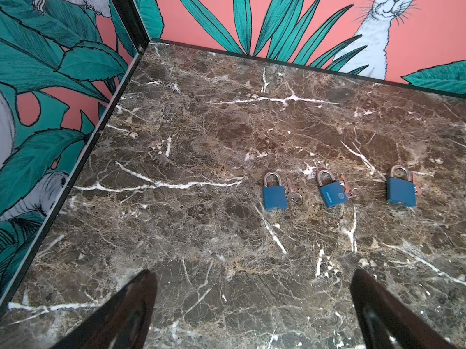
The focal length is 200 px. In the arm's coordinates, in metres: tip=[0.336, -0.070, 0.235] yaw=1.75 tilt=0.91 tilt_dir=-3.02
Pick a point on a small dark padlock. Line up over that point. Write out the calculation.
Small dark padlock: pixel (274, 193)
Going straight down, the gripper lands at: (240, 272)
Gap right in the picture ≈ 0.056 m
Gap up in the picture ≈ 0.113 m
Picture right, in the arm's axes = (cos(yaw), sin(yaw)) = (cos(1.75), sin(1.75)) = (-0.178, 0.984)
Picture up, in the arm's axes = (-sin(yaw), cos(yaw)) = (-0.984, -0.178)
Move = gap right × picture right + gap up × picture up = 0.056 × (-0.178, 0.984) + 0.113 × (-0.984, -0.178) = (-0.121, 0.035) m
Target = tip + move = (0.336, -0.070) + (-0.121, 0.035) = (0.215, -0.035) m
Length of the move = √((-0.121)² + 0.035²) = 0.126 m
Lined up before the move (within 0.02 m)? 0.126 ≥ 0.02, so no
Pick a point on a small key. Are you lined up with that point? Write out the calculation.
Small key: pixel (294, 197)
Going straight down, the gripper lands at: (240, 272)
Gap right in the picture ≈ 0.092 m
Gap up in the picture ≈ 0.110 m
Picture right, in the arm's axes = (cos(yaw), sin(yaw)) = (cos(1.75), sin(1.75)) = (-0.178, 0.984)
Picture up, in the arm's axes = (-sin(yaw), cos(yaw)) = (-0.984, -0.178)
Move = gap right × picture right + gap up × picture up = 0.092 × (-0.178, 0.984) + 0.110 × (-0.984, -0.178) = (-0.125, 0.071) m
Target = tip + move = (0.336, -0.070) + (-0.125, 0.071) = (0.211, 0.001) m
Length of the move = √((-0.125)² + 0.071²) = 0.144 m
Lined up (within 0.02 m)? 0.144 ≥ 0.02, so no
